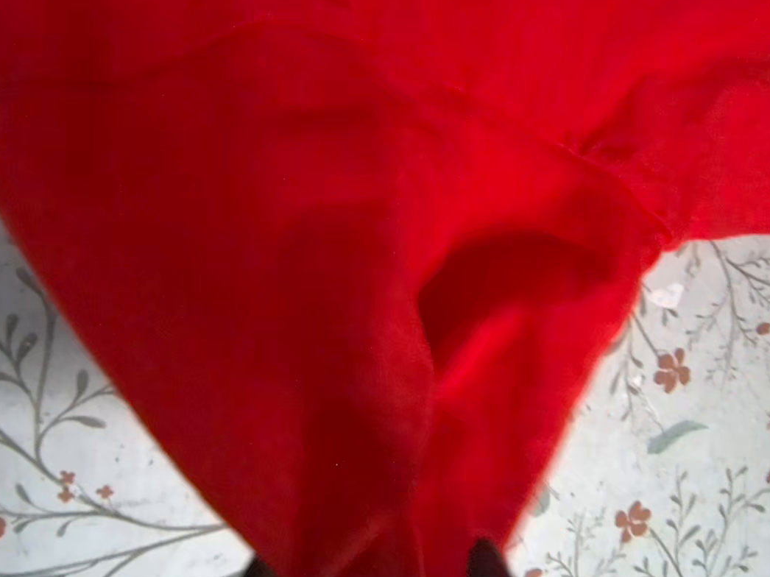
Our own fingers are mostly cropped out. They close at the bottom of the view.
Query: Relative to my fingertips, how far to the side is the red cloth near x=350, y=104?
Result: Relative to the jaws, the side-to-side position of the red cloth is 0.4 cm to the left.
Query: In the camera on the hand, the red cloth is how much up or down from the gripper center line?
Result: In the gripper frame, the vertical correction needed to align with the red cloth is 6.9 cm up.
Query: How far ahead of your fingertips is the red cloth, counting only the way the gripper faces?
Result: The approach-axis offset between the TCP and the red cloth is 8.1 cm.
